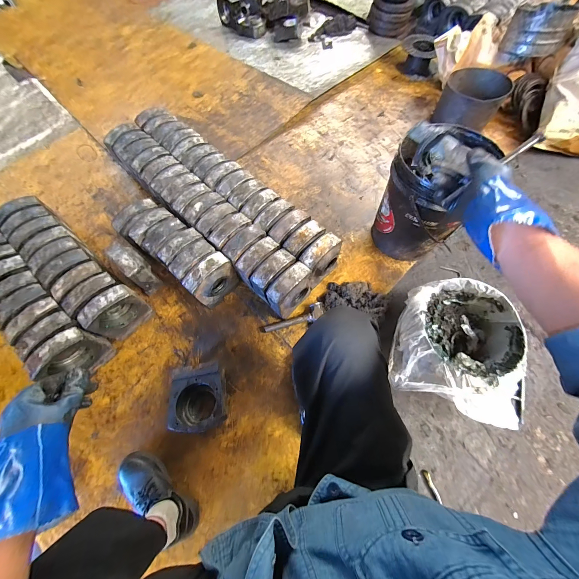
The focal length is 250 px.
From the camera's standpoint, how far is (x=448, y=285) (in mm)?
766

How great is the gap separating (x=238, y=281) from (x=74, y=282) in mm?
525

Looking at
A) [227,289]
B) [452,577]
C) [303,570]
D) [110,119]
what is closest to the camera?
[452,577]

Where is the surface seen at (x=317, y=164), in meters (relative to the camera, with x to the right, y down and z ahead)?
(0.142, -0.639, 1.257)

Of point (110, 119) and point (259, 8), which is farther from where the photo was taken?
point (259, 8)

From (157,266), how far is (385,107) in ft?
5.03

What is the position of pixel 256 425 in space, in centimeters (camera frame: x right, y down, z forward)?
(-10.6, 44.0, 80.0)

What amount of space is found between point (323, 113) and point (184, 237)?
1.13m

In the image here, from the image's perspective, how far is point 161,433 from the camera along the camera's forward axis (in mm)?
780

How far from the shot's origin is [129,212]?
35.60 inches

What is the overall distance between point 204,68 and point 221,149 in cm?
78.1

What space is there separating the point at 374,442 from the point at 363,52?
7.333 feet

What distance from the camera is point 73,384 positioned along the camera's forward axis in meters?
0.41

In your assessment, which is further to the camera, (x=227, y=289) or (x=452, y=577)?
(x=227, y=289)

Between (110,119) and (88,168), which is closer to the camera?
(88,168)

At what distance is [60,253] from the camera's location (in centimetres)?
82.0

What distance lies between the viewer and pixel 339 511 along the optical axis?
1.098ft

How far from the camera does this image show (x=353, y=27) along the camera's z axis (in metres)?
1.78

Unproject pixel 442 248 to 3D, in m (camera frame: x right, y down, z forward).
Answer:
(0.639, -0.173, 1.033)

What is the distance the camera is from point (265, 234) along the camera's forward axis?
2.921 feet

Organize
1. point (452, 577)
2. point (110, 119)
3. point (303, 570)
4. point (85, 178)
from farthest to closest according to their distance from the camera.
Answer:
1. point (110, 119)
2. point (85, 178)
3. point (303, 570)
4. point (452, 577)

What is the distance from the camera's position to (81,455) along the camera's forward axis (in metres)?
0.74

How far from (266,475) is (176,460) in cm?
28.2
